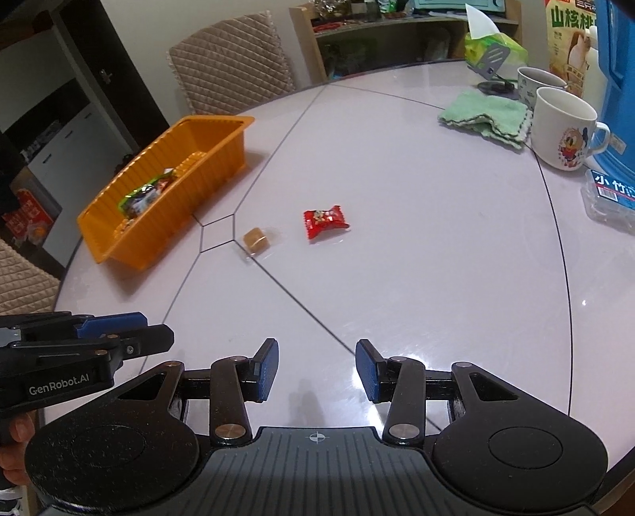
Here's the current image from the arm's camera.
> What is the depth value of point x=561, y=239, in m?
Approximately 0.218 metres.
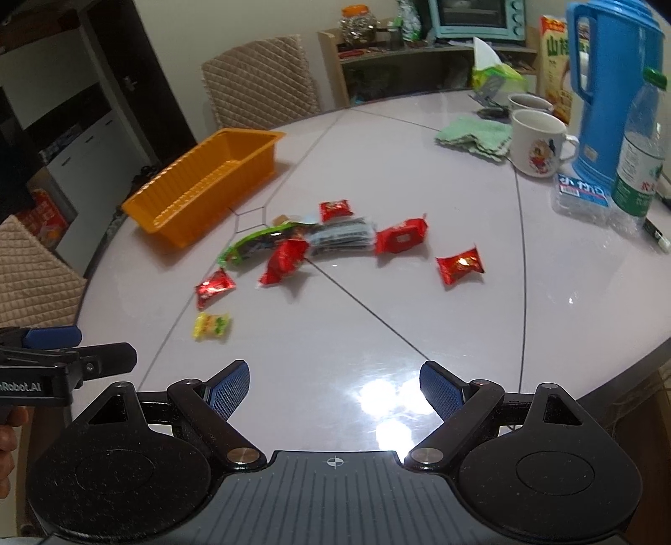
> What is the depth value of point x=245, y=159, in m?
Approximately 0.448 metres.
